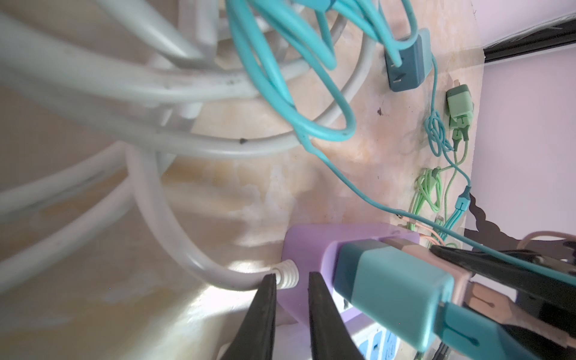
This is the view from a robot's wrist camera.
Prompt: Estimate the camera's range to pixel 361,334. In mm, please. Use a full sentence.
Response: Pixel 361,334 has a depth from the camera of 144 millimeters.

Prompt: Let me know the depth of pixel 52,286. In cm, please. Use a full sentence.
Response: The distance between the lens and pixel 52,286 is 6 centimeters.

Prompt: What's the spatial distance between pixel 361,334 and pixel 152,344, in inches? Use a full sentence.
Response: The direct distance between pixel 361,334 and pixel 152,344 works out to 5 inches.

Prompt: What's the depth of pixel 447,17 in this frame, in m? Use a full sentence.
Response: From the lens, pixel 447,17 is about 0.31 meters away.

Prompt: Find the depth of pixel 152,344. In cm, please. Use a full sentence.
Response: The camera sees pixel 152,344 at a depth of 8 centimeters.

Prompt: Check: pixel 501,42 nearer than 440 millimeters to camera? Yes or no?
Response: No.

